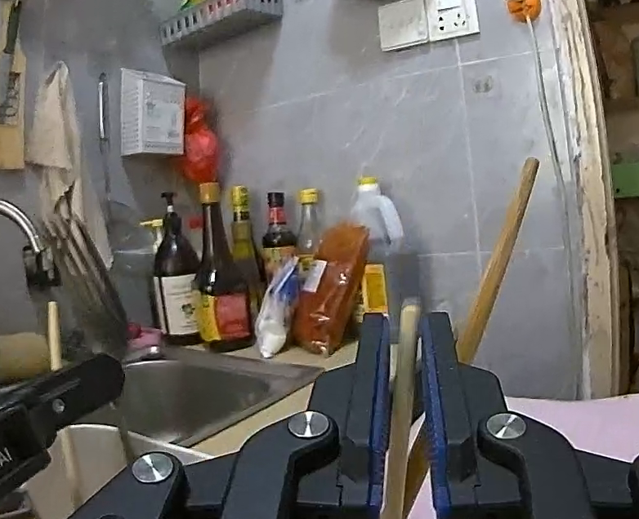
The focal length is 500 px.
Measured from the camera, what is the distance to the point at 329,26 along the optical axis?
83.5cm

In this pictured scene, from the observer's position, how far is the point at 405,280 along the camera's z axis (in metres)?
0.751

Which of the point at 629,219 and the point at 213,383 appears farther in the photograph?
the point at 629,219

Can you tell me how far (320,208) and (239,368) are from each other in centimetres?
33.3

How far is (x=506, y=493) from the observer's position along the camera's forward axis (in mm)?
70

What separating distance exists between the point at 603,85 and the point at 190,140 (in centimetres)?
157.2

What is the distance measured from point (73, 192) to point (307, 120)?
0.434m

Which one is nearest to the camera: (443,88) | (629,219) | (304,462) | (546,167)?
(304,462)

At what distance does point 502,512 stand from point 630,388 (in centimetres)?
180.3

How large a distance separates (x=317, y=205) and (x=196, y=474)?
0.827 m

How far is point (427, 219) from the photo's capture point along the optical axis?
782mm

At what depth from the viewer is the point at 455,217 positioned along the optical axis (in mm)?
756

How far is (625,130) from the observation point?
1.656 meters

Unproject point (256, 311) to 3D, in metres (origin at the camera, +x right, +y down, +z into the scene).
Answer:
(-0.104, 0.085, 0.818)

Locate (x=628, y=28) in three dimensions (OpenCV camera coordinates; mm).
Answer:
(1220, -906, 1570)

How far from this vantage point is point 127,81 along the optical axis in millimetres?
857

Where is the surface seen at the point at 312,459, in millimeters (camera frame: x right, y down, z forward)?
(-2, 34, 81)

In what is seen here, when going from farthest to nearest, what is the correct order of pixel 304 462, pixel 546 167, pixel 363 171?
pixel 363 171 → pixel 546 167 → pixel 304 462

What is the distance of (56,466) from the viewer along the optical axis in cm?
18.1

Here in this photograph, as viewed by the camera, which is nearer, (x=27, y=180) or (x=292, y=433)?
(x=292, y=433)

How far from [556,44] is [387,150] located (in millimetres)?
322

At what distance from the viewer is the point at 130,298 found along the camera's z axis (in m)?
0.883

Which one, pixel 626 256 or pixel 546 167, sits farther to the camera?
pixel 626 256
